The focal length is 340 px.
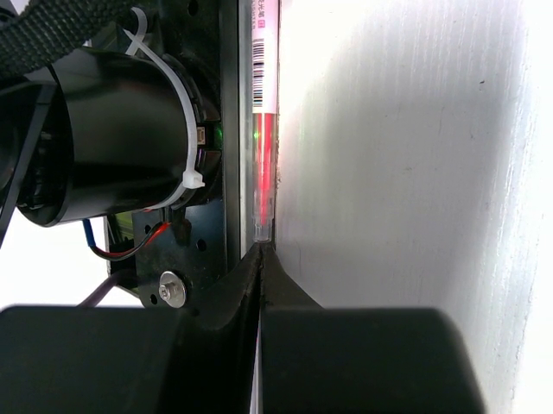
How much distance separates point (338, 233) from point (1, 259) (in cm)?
39.5

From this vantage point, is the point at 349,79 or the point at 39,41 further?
the point at 349,79

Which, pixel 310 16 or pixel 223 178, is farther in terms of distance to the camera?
pixel 223 178

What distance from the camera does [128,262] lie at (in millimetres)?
218

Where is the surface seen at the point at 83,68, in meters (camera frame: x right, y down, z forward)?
(-0.058, -0.043, 0.100)

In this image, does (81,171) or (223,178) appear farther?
(223,178)

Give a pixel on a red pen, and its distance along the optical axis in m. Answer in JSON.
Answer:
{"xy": [263, 129], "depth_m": 0.133}

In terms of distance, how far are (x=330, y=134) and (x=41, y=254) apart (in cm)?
28.8

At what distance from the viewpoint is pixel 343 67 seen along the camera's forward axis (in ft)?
0.373

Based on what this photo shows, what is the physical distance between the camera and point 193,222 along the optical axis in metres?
0.157

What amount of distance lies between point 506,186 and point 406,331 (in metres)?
0.083

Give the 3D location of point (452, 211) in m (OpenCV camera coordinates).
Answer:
(0.054, 0.000, 0.103)

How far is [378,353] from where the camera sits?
31 millimetres

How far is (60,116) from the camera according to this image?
9.5 centimetres

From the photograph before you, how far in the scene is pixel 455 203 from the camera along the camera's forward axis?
0.334ft

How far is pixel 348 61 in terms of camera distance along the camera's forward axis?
11.2cm

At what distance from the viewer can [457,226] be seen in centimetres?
10.2

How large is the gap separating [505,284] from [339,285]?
5.4 centimetres

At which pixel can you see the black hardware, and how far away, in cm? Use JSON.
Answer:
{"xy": [113, 129], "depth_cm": 10.5}
